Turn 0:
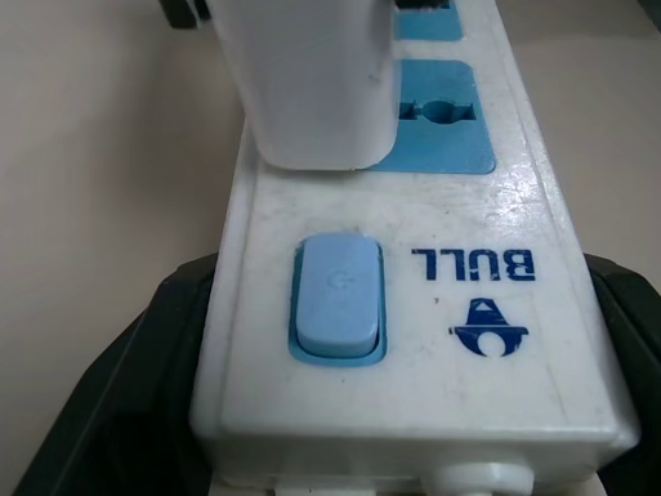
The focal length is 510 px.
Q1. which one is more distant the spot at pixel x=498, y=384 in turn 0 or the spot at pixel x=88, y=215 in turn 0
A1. The spot at pixel x=88, y=215 in turn 0 is more distant.

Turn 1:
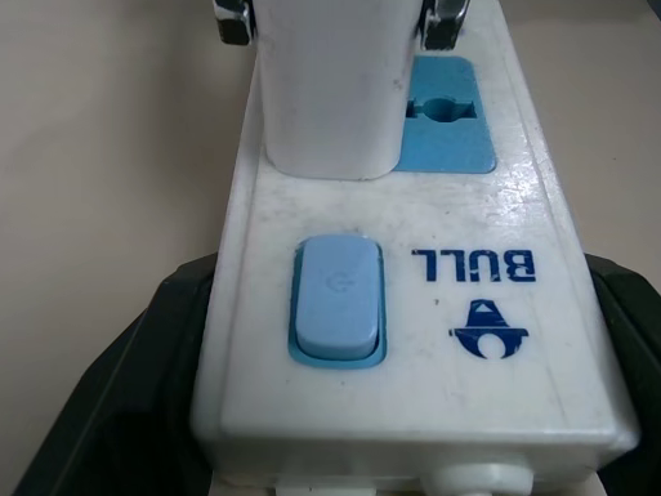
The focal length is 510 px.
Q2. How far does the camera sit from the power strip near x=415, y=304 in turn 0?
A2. It's 0.073 m away.

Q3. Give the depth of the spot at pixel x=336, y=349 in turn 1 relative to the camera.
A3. About 0.066 m.

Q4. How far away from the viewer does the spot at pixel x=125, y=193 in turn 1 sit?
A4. The depth is 0.119 m.

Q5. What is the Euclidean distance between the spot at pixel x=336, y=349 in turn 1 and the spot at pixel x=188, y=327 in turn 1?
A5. Best guess: 0.021 m.

